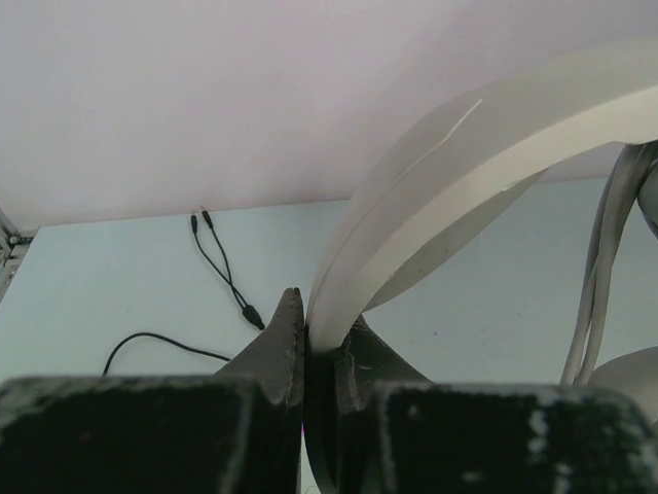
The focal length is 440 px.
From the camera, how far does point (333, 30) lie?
497 millimetres

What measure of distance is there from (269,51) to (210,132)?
0.13 meters

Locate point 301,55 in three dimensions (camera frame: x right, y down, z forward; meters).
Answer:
(-0.032, -0.223, 0.513)

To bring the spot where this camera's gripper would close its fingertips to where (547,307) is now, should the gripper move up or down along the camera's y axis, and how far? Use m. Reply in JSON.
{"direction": "down", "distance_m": 0.053}

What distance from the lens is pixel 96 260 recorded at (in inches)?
23.22

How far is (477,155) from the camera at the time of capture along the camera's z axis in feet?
0.26

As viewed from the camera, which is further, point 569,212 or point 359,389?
point 569,212

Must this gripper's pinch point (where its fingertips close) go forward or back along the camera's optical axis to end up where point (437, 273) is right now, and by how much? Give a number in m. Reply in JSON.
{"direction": "forward", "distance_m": 0.410}

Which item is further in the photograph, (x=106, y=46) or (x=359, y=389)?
(x=106, y=46)

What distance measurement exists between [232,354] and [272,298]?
0.08m

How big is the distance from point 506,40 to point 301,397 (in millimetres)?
565

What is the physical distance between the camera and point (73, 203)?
2.057ft

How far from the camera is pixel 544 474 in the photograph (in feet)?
0.10

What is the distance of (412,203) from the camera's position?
0.276 ft

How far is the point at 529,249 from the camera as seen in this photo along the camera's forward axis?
1.907 feet

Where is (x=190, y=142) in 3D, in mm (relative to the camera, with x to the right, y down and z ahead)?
(-182, -137, 579)

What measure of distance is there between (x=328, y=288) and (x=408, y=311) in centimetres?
43.7

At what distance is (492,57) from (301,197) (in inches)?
12.32

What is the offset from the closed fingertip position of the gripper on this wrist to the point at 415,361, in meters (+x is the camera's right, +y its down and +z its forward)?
(0.095, 0.105, 0.323)

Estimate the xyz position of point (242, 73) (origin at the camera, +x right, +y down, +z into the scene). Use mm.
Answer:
(-103, -205, 522)

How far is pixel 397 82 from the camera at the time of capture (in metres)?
0.55

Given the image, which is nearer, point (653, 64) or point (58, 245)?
point (653, 64)

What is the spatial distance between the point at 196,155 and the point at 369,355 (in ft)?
1.82

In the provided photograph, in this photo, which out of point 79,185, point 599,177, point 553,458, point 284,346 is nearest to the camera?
point 553,458

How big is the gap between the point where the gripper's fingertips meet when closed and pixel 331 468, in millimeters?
60

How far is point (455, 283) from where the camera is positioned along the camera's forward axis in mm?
546

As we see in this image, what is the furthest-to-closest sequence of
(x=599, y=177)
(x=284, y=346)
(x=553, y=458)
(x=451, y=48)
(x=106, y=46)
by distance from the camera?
(x=599, y=177) → (x=451, y=48) → (x=106, y=46) → (x=284, y=346) → (x=553, y=458)
